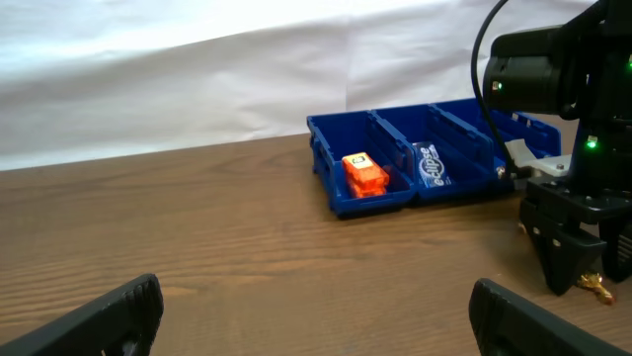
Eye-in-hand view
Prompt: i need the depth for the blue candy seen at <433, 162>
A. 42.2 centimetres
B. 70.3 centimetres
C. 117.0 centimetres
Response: A.

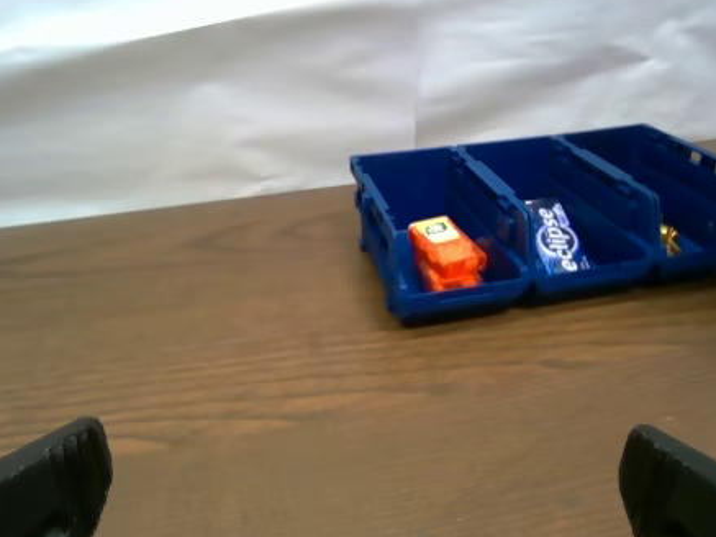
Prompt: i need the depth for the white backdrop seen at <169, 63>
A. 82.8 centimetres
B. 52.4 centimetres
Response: B.

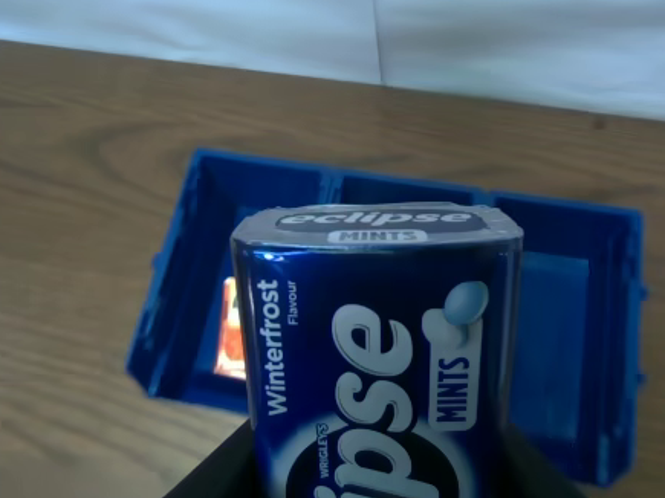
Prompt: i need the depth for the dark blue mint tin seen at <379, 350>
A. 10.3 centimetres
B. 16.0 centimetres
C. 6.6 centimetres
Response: C.

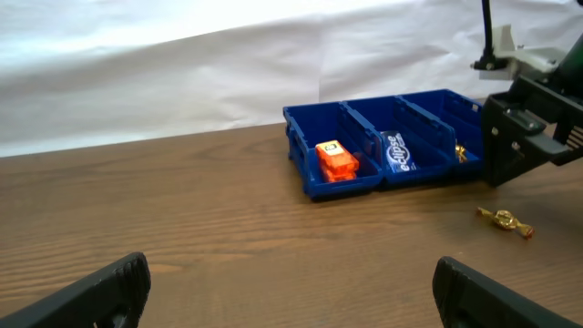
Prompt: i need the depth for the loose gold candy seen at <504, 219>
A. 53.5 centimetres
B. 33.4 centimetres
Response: B.

